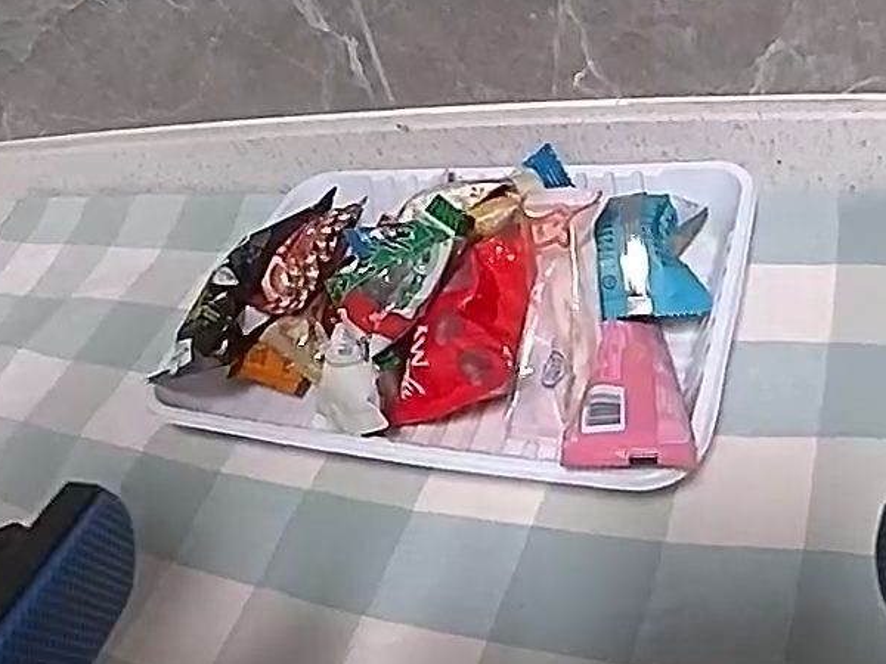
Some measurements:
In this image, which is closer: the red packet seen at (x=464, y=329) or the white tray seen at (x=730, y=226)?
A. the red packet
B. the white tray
A. the red packet
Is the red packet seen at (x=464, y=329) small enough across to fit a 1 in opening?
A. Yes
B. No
B. No
